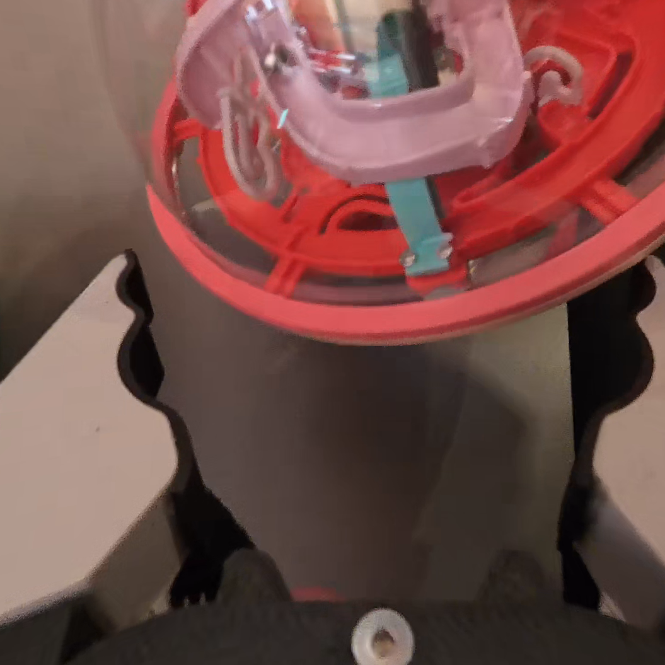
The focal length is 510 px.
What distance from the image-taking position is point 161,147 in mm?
119

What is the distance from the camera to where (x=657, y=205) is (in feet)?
0.27

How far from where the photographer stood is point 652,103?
0.264ft

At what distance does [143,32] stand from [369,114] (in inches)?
2.09

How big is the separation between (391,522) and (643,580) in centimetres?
14.4

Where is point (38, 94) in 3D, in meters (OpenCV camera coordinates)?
(-0.128, -0.108, 0.232)

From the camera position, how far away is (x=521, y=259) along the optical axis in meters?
0.09

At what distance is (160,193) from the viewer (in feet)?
0.42

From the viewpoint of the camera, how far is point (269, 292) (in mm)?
107

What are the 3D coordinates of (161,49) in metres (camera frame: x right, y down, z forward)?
(-0.033, -0.057, 0.100)

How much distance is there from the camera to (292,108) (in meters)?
0.09

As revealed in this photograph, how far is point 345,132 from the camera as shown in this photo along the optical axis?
3.34 inches

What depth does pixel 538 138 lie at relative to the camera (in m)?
0.08

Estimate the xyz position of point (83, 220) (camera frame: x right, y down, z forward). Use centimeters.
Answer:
(-10.1, -4.9, 22.0)
